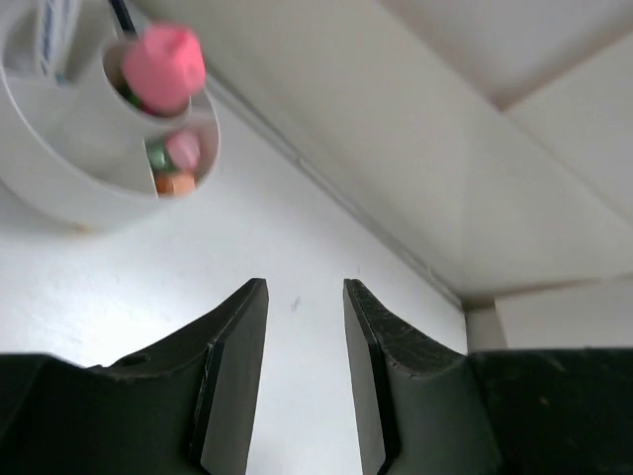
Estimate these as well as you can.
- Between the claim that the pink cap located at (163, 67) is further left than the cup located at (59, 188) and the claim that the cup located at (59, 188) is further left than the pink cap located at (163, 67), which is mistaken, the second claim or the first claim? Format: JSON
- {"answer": "the first claim"}
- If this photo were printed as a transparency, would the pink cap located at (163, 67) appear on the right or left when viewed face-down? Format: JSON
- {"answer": "right"}
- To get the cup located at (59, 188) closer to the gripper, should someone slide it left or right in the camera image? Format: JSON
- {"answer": "right"}
